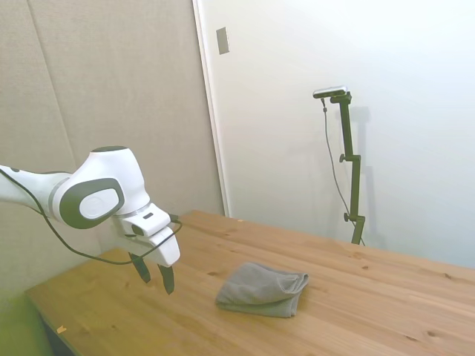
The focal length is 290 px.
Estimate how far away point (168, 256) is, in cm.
59.0
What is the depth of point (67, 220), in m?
0.498
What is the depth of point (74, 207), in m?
0.492
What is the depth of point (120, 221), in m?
0.592
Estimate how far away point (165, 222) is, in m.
0.595
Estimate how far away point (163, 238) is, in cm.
58.6
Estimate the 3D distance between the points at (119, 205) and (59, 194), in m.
0.101
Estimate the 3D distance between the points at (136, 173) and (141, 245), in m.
0.164
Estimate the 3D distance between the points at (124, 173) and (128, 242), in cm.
18.8
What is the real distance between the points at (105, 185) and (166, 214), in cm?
13.6
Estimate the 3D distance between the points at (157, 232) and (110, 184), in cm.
13.3
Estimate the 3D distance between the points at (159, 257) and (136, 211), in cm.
10.7
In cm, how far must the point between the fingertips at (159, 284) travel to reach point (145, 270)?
5.0
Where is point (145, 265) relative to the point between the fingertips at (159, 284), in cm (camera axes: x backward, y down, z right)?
-1.3, -4.2, -3.8
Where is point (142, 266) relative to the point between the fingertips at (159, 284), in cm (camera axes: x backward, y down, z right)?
-0.8, -4.0, -4.2
